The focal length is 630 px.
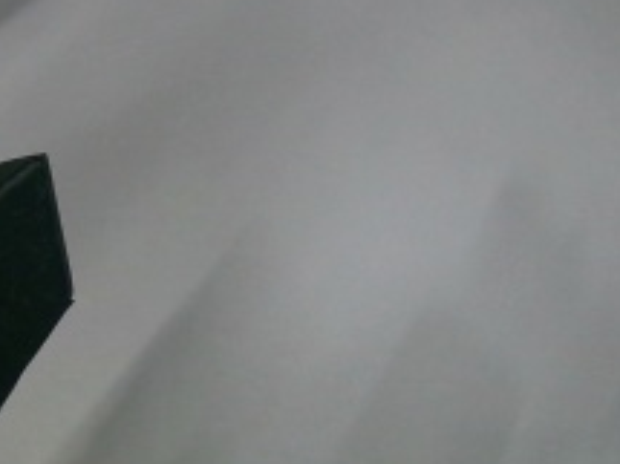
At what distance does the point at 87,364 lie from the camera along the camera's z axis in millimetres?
123

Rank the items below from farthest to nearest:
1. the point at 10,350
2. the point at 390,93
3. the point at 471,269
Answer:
the point at 390,93 → the point at 471,269 → the point at 10,350

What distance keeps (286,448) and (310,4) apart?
11.1 centimetres

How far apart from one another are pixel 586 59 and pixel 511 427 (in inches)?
3.70

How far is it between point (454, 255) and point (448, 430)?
0.035 meters

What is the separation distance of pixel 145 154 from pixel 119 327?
0.133ft

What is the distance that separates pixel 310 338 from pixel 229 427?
2.2 centimetres

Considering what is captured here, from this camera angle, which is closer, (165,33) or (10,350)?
(10,350)

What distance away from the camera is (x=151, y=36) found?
0.159m

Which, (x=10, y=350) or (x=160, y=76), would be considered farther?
(x=160, y=76)

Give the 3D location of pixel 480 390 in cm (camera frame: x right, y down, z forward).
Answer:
(3.2, 3.0, 11.9)

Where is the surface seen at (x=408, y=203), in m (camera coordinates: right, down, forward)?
(0.022, -0.006, 0.136)

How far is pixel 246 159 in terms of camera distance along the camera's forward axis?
0.142 meters

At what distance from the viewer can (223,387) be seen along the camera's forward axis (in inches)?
4.73

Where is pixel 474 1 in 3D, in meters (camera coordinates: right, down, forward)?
(0.044, -0.062, 0.163)

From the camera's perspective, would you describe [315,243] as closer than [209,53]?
Yes

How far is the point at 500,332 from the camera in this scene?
12.3 cm

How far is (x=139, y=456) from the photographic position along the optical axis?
0.115 metres

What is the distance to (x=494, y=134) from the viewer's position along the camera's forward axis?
0.473 feet

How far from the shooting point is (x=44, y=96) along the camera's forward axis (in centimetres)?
15.1

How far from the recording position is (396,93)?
15.0 centimetres

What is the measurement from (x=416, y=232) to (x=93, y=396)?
7.2 cm

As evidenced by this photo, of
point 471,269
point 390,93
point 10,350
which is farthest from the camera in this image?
point 390,93
